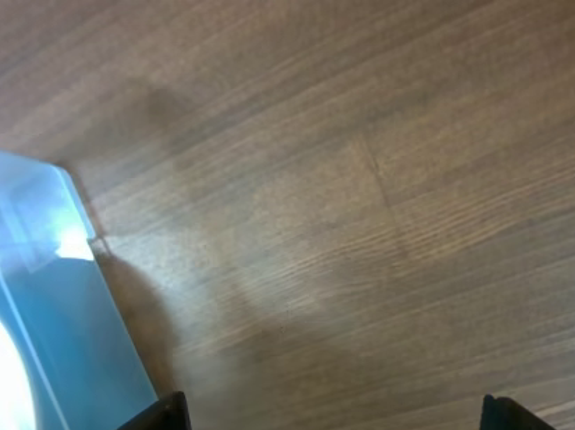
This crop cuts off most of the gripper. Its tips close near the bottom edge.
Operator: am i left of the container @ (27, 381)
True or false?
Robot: false
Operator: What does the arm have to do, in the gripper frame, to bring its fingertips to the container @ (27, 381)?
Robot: left 18.5 cm, down 10.6 cm, forward 12.9 cm
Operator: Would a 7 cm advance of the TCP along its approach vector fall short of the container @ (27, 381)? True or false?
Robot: true
